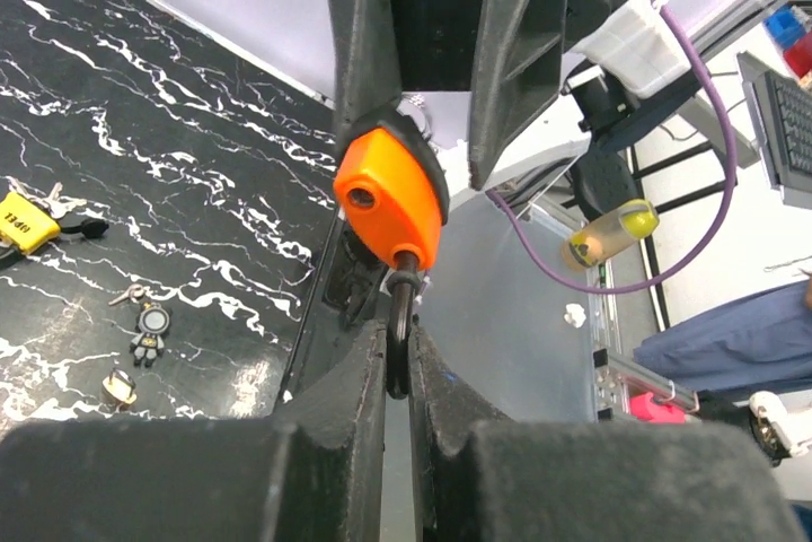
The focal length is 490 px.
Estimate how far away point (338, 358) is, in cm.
57.6
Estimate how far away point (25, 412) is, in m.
0.394
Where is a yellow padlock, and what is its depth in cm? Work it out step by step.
Location: (23, 225)
Edge pixels: (7, 241), (36, 207)
Size in pixels = √((36 - 7)² + (241 - 207)²) = 45 px
Actual size ≈ 3.8 cm
Depth = focal length · actual size / size in pixels = 490 · 3.8 / 45 = 41.4 cm
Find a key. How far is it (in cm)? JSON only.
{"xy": [135, 293], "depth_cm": 47.9}
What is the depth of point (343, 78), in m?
0.169
